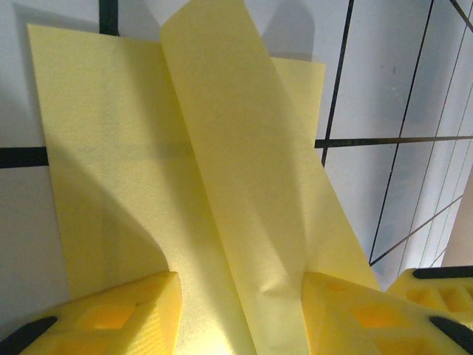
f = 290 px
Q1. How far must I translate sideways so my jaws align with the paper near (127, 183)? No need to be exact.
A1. Around 29 millimeters to the left.

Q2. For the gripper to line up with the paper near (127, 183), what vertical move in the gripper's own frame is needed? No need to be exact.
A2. Jog 38 millimeters up.

